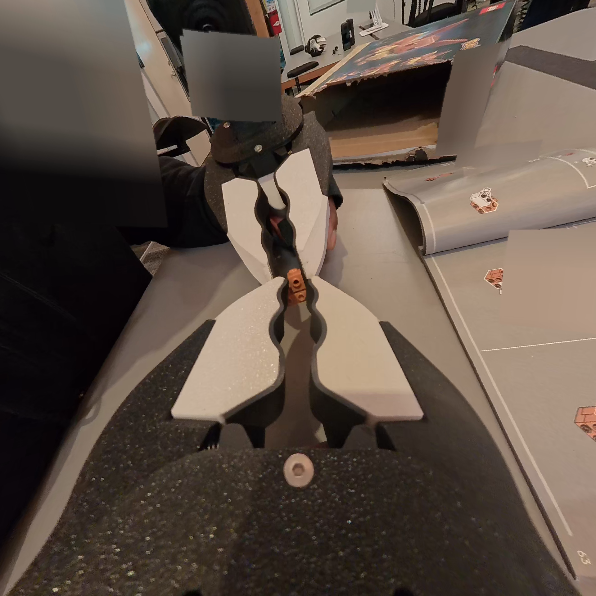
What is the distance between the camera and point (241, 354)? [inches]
3 in.
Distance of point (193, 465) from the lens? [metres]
0.05 m.
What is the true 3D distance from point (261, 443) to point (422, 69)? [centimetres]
64 cm.
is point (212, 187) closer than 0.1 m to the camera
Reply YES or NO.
NO.
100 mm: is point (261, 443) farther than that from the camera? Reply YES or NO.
YES.
